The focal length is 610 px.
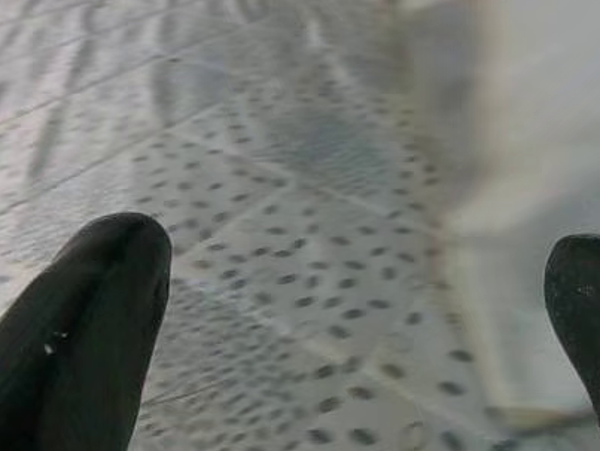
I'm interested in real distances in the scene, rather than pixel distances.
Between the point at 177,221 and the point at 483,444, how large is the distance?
0.596ft

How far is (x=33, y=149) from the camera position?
0.380m

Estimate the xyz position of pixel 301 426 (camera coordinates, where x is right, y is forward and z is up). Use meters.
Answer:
(0.001, 0.212, -0.070)

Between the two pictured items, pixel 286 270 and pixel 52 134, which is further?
pixel 52 134

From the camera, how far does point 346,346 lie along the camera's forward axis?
241 millimetres

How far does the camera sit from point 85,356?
71mm

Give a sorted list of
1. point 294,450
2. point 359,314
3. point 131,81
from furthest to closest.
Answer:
point 131,81, point 359,314, point 294,450

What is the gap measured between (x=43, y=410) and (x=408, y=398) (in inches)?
6.96

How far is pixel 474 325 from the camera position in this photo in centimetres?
24.8

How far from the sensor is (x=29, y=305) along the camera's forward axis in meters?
0.071

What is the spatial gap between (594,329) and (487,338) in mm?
158

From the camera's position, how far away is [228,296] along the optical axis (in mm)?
266

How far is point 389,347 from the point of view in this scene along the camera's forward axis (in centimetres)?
24.0

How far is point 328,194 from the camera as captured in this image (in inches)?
13.03

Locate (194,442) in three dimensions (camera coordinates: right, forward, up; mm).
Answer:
(-36, 209, -74)

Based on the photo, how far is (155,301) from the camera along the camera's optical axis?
99 millimetres

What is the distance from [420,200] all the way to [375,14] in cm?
33.1

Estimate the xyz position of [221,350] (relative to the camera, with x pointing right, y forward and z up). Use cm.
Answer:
(-3.1, 24.1, -4.9)

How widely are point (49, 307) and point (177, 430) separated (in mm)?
156

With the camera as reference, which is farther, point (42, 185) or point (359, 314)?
point (42, 185)

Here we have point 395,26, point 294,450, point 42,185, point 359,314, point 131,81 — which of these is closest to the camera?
point 294,450

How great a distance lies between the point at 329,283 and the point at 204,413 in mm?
82

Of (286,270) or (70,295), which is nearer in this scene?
(70,295)
